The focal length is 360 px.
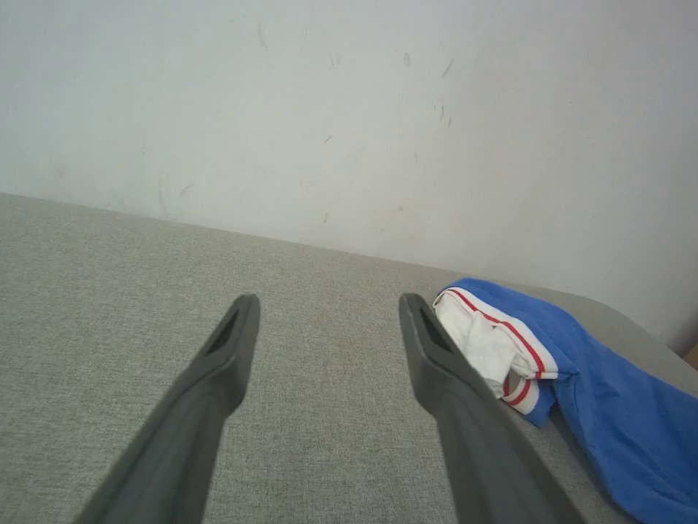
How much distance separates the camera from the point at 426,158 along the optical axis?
0.595 meters

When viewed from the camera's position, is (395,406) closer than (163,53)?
Yes

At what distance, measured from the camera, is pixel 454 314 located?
337mm

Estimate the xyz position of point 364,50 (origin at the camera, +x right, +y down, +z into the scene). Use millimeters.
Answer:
(22, -295, 506)

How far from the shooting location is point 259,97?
0.517 metres

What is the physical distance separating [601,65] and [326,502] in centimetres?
70.8

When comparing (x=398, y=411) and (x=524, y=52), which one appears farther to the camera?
(x=524, y=52)

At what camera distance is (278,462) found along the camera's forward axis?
0.199 m

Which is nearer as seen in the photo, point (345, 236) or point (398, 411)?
point (398, 411)

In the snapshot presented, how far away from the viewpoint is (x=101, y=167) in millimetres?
531

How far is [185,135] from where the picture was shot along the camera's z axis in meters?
0.527

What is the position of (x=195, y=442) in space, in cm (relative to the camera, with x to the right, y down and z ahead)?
(-2.8, 3.3, 6.2)

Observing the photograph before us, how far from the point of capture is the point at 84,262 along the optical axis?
30.7 cm

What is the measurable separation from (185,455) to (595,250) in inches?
34.58

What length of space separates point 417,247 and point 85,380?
1.845ft

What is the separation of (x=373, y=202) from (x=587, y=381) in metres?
0.418

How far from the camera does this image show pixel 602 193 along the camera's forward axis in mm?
676
